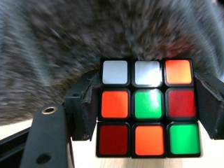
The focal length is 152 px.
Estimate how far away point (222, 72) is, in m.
0.124
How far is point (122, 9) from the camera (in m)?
0.088
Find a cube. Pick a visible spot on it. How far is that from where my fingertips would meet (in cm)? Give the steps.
Where the fingertips would meet: pixel (149, 92), depth ≈ 11.2 cm
Cube: pixel (148, 106), depth ≈ 9.4 cm
Ahead = object depth - fingertip depth = 9.4 - 11.2 = -1.8 cm
Right of the fingertips ≈ -0.2 cm
Down from the fingertips ≈ 0.8 cm
Straight-line distance = √(ahead² + right² + down²) = √((-1.8)² + (-0.2)² + 0.8²) = 2.0 cm
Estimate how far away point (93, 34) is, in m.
0.099
